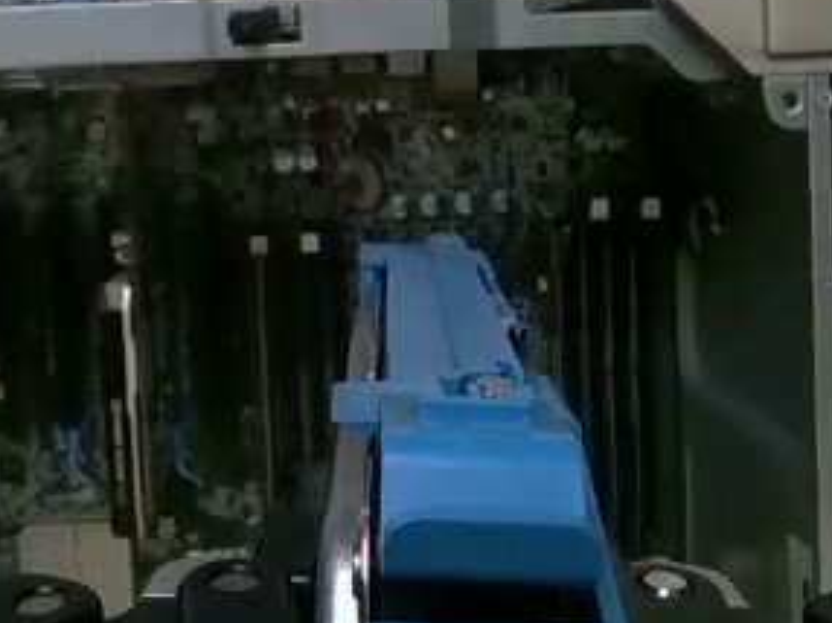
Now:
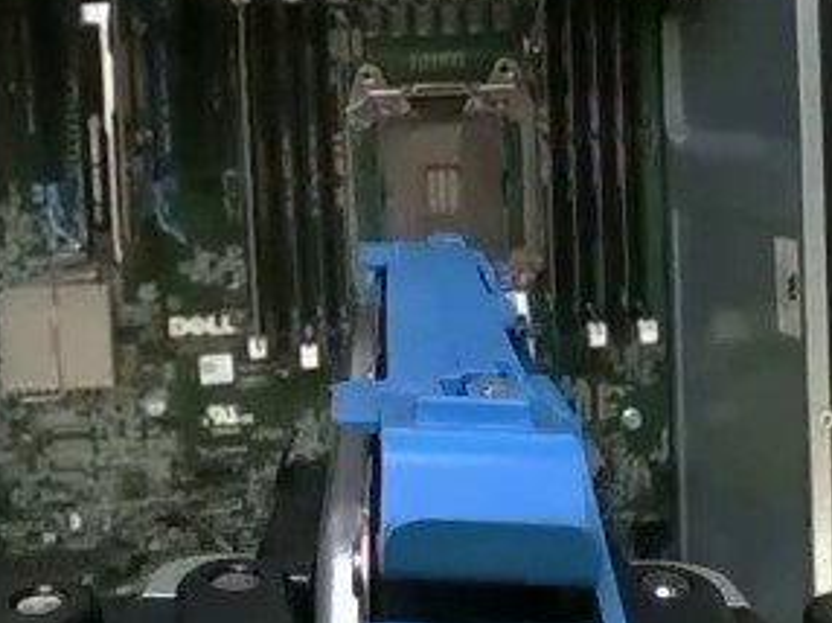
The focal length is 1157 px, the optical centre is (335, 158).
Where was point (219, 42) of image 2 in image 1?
[238, 286]
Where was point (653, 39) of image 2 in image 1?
[667, 283]
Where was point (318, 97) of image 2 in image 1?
[335, 340]
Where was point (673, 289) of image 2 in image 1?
[685, 519]
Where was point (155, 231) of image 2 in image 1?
[175, 475]
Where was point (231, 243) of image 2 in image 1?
[249, 479]
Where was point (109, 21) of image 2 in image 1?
[130, 305]
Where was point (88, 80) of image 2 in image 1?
[111, 363]
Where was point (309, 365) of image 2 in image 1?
hidden
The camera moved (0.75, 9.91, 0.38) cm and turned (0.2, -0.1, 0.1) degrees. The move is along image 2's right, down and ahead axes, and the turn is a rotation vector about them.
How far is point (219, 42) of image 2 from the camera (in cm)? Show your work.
Match in image 1: (238, 286)
Lens distortion: small
With the camera's turn undone = (238, 286) rotated by (-0.2, 0.1, -0.1) degrees = (240, 290)
Disparity in y = 290 − 42 = 248 px
Pixels from centre = 290 − 158 = 132 px
Depth = (focal length × move down − pixels from centre × move ahead) ÷ disparity = (1157 × 9.91 − 132 × 0.38) ÷ 248 = (11465.87 − 50.16) ÷ 248 = 11415.71 ÷ 248 = 46.0 cm
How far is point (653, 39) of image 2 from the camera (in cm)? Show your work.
Match in image 1: (667, 283)
Lens distortion: small
With the camera's turn undone = (667, 283) rotated by (-0.2, 0.1, -0.1) degrees = (670, 287)
Disparity in y = 287 − 39 = 248 px
Pixels from centre = 287 − 158 = 129 px
Depth = (focal length × move down − pixels from centre × move ahead) ÷ disparity = (1157 × 9.91 − 129 × 0.38) ÷ 248 = (11465.87 − 49.02) ÷ 248 = 11416.85 ÷ 248 = 46.0 cm
